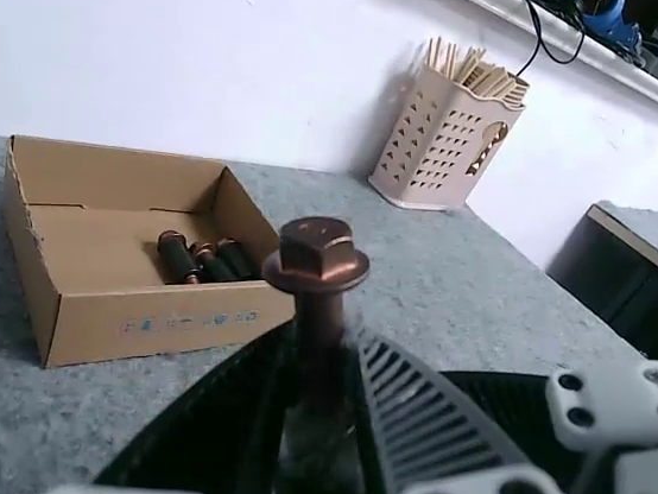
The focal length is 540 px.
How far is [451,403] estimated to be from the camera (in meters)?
0.10

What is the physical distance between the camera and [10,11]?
14.67 inches

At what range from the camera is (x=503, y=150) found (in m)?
0.79

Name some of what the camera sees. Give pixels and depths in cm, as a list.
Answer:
- cardboard box (183,320): 29.6 cm
- copper-coloured bolt (315,259): 11.3 cm

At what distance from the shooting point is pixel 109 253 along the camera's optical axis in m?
0.36

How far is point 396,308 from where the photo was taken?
45.6 cm

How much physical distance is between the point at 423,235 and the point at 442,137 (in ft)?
0.37

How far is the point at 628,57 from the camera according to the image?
792mm

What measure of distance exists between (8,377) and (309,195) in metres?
0.36

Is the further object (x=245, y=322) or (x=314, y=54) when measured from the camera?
(x=314, y=54)

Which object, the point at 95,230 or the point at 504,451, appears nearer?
the point at 504,451

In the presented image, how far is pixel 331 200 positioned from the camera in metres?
0.59

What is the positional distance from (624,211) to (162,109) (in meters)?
1.07

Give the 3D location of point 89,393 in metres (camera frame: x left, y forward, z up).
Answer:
(0.117, 0.265, -0.072)

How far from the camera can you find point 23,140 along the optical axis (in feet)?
1.11

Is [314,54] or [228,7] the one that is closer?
[228,7]

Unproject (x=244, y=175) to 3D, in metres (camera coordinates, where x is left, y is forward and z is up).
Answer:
(0.086, 0.546, 0.073)

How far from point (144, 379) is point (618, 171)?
3.393 feet
